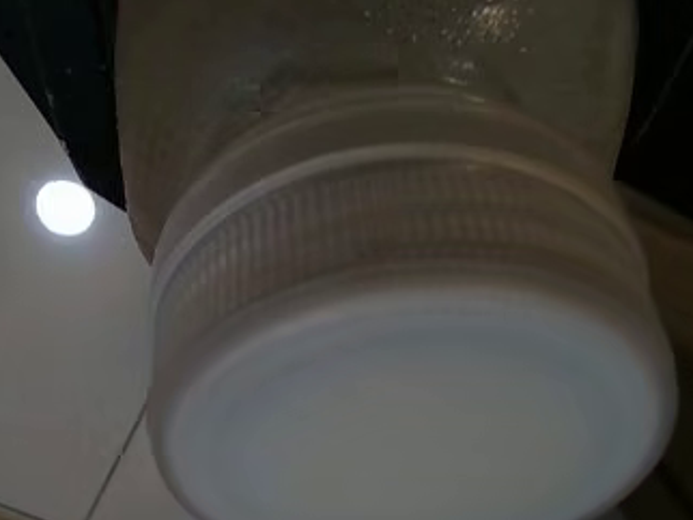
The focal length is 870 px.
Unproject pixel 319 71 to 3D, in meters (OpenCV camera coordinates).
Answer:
(-0.002, -0.014, 0.065)

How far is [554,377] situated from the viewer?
0.208 feet

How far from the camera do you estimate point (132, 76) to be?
6.8cm

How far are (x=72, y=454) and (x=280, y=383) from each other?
33.42 inches

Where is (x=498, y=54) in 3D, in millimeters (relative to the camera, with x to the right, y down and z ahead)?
(11, -15, 67)

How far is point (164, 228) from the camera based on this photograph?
0.067 m

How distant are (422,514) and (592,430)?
0.053 ft

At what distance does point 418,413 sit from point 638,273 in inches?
0.75

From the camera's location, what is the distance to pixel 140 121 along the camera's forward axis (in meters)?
0.069

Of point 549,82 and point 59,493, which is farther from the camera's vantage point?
point 59,493

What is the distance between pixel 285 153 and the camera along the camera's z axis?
6.0 cm

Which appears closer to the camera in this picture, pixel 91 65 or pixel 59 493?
pixel 91 65

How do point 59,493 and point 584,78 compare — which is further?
point 59,493

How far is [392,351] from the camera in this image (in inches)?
2.35

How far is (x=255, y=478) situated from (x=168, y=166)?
0.084ft

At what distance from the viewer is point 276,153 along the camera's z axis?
60mm

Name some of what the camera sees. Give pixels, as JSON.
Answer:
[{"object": "clear white-capped bottle", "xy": [403, 308]}]

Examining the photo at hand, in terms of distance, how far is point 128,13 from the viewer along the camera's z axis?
0.068 metres
